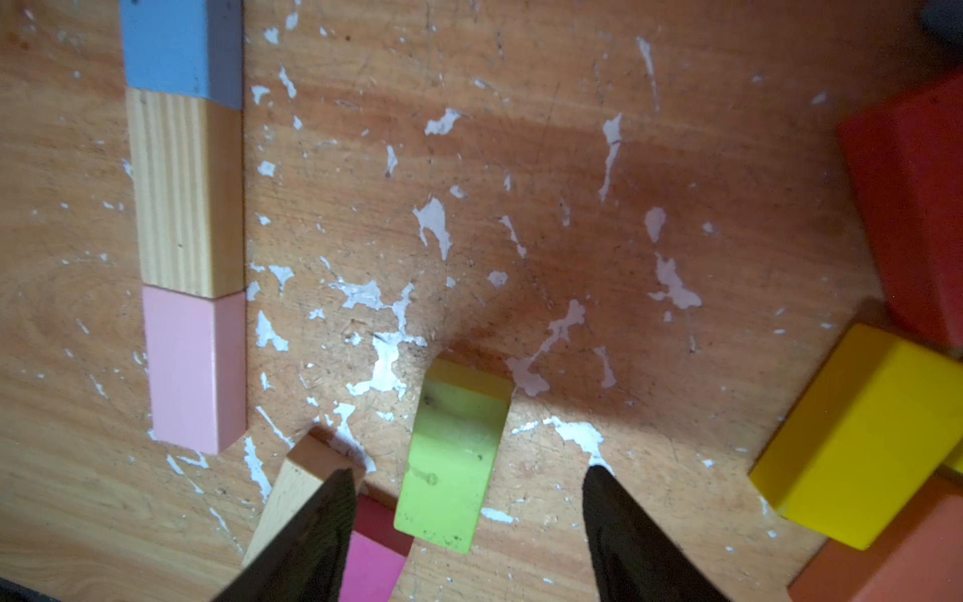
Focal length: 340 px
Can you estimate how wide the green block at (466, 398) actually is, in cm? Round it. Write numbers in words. three centimetres
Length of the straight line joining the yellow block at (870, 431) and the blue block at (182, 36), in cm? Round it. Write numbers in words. twenty-three centimetres
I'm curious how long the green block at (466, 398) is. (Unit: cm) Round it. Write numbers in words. six centimetres
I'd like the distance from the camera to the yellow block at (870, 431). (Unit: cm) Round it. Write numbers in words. nine centimetres
